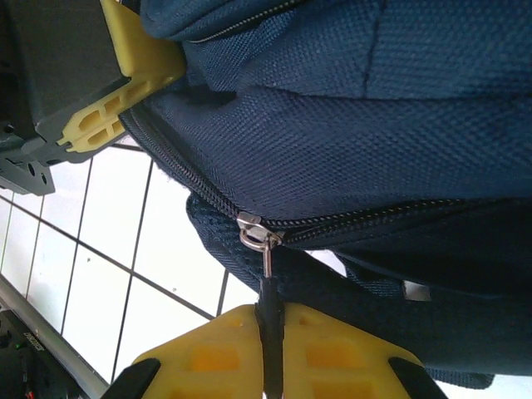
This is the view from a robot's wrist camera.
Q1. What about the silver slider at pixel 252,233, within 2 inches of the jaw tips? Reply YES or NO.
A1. YES

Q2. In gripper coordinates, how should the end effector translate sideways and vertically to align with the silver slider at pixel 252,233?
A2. left: 0.2 inches and up: 0.8 inches

